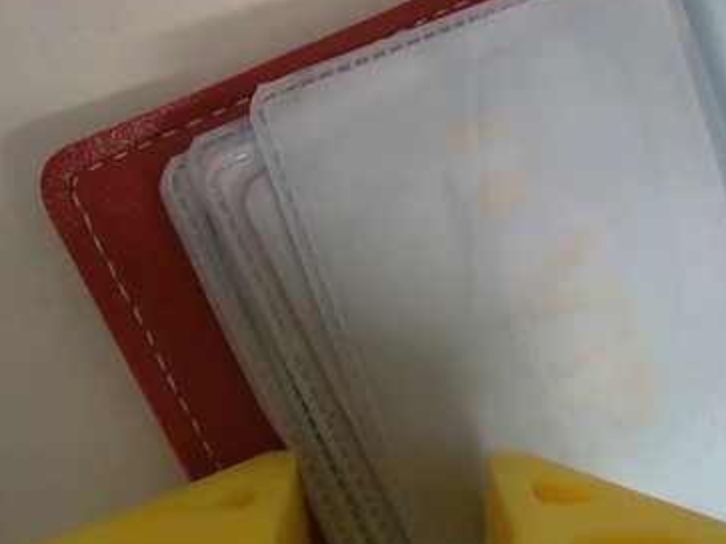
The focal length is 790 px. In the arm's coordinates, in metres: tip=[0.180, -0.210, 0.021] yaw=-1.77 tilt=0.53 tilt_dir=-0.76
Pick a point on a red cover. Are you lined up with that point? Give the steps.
Red cover: at (125, 263)
Where the gripper would land: (394, 491)
Offset right in the image ≈ -0.031 m
Offset up in the image ≈ 0.028 m
Image right, in the arm's axes = (cos(yaw), sin(yaw)) = (cos(-1.77), sin(-1.77)) = (-0.198, -0.980)
Image up, in the arm's axes = (-sin(yaw), cos(yaw)) = (0.980, -0.198)
Move = offset right × image right + offset up × image up = -0.031 × (-0.198, -0.980) + 0.028 × (0.980, -0.198) = (0.034, 0.025) m
New position = tip + move = (0.180, -0.210) + (0.034, 0.025) = (0.214, -0.185) m
Length of the move = √(0.034² + 0.025²) = 0.042 m
Lined up (within 0.02 m)? 0.042 ≥ 0.02, so no
